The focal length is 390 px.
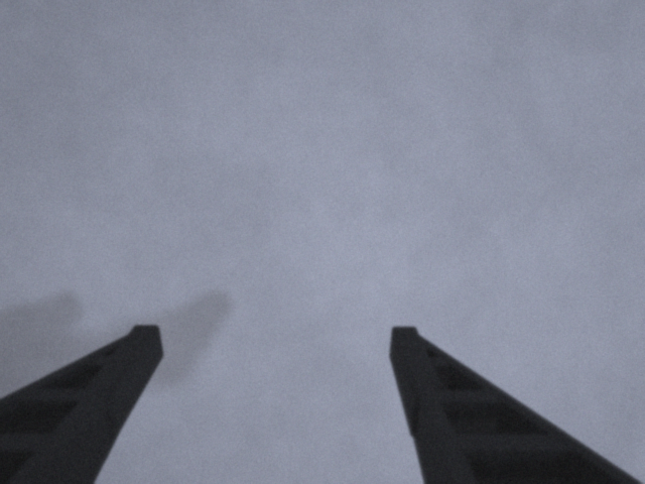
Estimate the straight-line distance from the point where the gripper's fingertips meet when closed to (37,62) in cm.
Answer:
14.6

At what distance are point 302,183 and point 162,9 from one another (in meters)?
0.092

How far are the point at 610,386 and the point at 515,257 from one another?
0.327 feet

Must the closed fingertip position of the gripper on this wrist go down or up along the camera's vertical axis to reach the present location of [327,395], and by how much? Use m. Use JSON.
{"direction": "down", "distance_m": 0.046}

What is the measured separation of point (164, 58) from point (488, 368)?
0.700 ft

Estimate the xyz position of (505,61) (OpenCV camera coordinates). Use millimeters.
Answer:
(94, -93, 201)

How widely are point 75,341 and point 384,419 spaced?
0.469 feet

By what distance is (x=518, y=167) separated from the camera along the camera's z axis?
20.5 centimetres

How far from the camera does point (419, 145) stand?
0.191 m

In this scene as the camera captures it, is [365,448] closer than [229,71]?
No

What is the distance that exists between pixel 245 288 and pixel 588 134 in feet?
0.663

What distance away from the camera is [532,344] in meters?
0.210

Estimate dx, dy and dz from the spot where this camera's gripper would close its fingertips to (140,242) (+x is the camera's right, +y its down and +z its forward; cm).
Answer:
(-6.4, -2.6, 5.9)

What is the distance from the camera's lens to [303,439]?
182 millimetres

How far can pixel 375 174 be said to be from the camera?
186 millimetres

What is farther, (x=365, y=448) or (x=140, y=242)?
(x=365, y=448)

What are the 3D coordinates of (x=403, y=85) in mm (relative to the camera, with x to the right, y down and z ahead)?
(39, -76, 188)

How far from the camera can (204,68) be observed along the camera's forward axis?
0.545 ft

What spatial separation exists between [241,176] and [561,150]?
17.1 centimetres

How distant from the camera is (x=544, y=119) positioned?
208 mm

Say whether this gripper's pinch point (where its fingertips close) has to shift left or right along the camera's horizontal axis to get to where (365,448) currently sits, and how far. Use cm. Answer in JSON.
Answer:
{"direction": "right", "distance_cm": 3.3}

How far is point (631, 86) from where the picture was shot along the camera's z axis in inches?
8.69

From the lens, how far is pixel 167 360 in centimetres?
16.6

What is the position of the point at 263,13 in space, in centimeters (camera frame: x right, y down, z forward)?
(-2.6, -10.0, 17.1)
